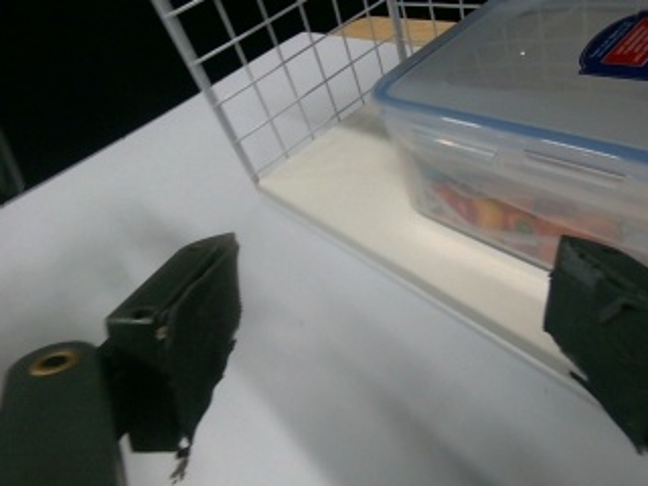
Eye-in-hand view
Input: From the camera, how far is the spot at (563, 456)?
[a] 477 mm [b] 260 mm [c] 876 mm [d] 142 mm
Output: [d]
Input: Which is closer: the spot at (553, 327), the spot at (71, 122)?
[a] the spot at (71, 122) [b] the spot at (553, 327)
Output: [b]
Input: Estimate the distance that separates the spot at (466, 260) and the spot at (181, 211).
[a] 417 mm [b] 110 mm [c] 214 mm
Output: [c]
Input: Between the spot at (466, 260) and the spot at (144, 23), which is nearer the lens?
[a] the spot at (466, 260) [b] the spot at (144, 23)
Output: [a]
